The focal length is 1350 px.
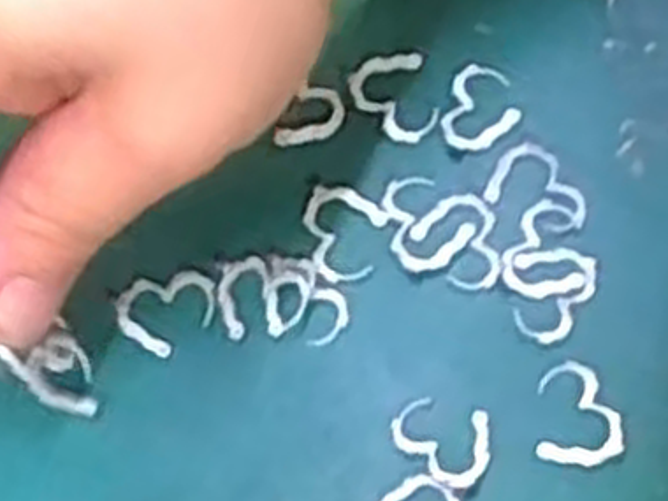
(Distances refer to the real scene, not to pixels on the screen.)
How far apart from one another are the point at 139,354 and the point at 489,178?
7.6 cm

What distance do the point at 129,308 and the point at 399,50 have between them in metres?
0.075

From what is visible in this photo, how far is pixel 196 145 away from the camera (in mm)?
207

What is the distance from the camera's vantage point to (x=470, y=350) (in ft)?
0.833

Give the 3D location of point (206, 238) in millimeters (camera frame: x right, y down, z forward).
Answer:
(-25, -2, 265)

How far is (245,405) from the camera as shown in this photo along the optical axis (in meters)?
0.254

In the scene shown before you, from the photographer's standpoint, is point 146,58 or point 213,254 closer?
point 146,58

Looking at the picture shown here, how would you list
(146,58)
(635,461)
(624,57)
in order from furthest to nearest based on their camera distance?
(624,57), (635,461), (146,58)

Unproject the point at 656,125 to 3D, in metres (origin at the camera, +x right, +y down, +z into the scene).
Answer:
(0.064, -0.025, 0.266)

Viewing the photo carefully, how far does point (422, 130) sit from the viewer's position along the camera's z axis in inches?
10.55

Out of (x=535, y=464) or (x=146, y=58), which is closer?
(x=146, y=58)

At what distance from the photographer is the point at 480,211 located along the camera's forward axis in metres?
0.261

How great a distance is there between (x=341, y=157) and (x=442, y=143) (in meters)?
0.020

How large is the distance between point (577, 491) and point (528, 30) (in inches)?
3.72

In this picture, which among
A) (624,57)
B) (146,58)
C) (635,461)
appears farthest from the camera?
(624,57)

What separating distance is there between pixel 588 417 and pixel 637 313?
2.3 centimetres

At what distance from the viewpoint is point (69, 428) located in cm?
25.5

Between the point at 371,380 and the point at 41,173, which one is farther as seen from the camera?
the point at 371,380

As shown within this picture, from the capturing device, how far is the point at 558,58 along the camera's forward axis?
10.72 inches

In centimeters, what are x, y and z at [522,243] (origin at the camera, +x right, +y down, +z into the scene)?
(3.7, -0.1, 25.9)

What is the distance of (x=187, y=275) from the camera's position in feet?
0.861

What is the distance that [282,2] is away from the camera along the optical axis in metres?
0.205
